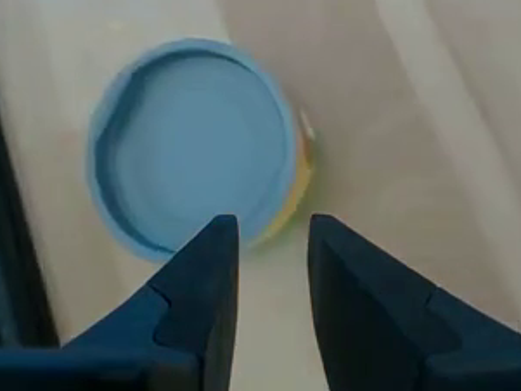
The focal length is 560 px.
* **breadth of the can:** 0.063 m
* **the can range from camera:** 0.163 m
